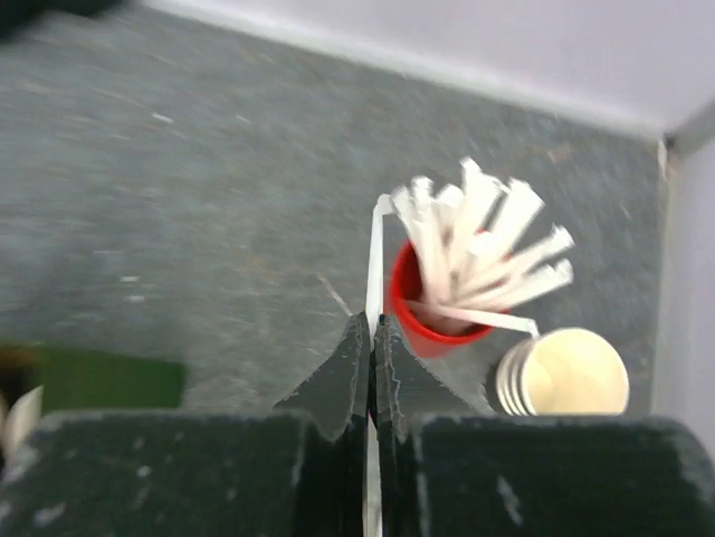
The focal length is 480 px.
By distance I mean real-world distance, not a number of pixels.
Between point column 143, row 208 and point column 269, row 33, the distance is 28 centimeters.
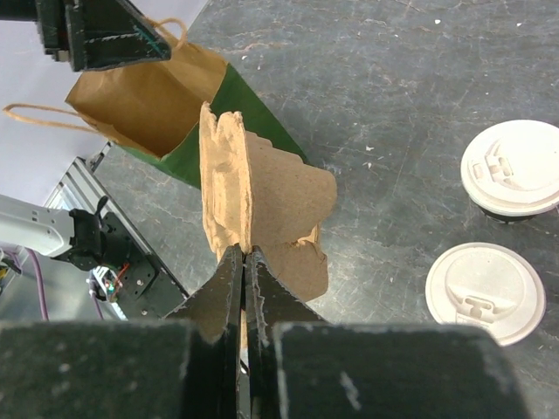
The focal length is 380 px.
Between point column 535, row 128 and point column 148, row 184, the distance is 61 centimeters.
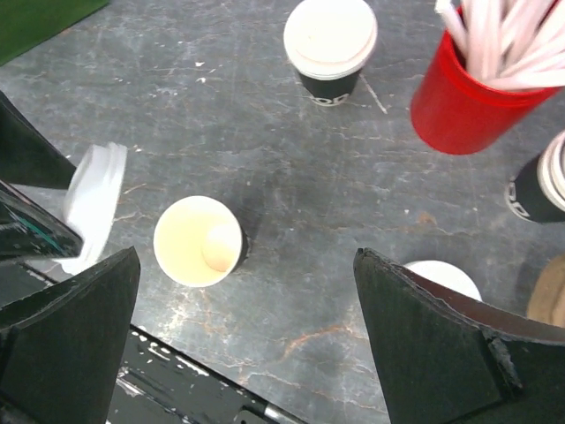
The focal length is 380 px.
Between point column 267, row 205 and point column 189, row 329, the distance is 18 centimeters.
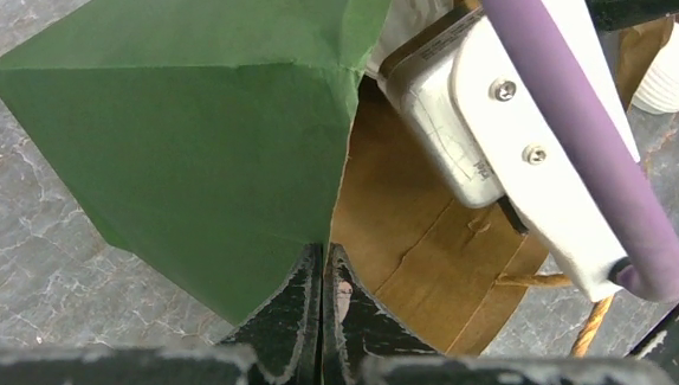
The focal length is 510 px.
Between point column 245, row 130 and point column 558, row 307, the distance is 36 centimeters.
